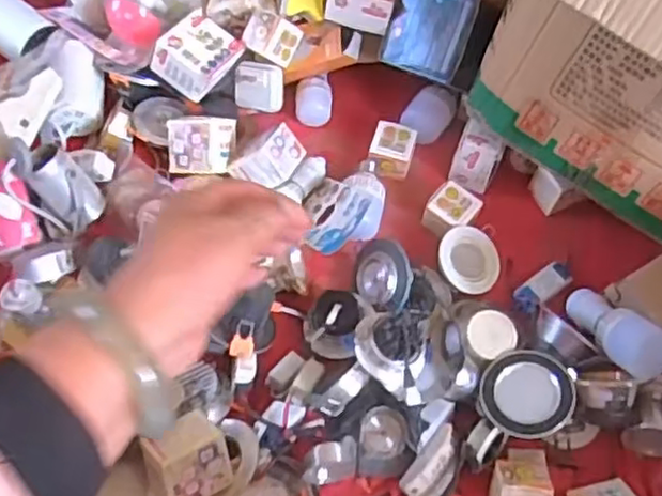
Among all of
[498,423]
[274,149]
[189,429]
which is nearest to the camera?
[189,429]

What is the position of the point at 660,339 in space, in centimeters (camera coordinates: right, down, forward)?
(35.6, 9.9, 77.6)

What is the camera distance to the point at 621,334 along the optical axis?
2.588 ft

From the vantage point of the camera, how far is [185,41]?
0.909m

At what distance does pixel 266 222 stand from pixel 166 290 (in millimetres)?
71

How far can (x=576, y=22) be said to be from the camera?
2.351 ft

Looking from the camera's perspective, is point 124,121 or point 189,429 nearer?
point 189,429

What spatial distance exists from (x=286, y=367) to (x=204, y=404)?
0.097 meters

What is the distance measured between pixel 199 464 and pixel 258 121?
19.17 inches

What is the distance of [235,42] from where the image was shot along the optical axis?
0.944 m

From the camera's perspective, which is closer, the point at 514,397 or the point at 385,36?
the point at 514,397

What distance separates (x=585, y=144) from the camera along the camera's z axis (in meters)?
0.788

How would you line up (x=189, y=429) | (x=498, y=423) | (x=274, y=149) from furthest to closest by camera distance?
(x=274, y=149) > (x=498, y=423) > (x=189, y=429)

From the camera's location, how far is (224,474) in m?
0.732

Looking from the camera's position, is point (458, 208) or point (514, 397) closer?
point (514, 397)

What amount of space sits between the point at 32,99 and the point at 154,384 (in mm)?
663

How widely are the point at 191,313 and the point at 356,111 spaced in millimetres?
751

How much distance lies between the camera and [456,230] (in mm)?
884

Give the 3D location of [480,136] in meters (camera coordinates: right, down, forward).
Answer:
(0.190, -0.142, 0.916)

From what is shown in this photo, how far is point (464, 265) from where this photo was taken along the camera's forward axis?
905mm

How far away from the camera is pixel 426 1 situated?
924 millimetres

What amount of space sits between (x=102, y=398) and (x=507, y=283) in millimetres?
689

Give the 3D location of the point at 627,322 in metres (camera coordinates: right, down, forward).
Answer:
(0.325, 0.081, 0.788)
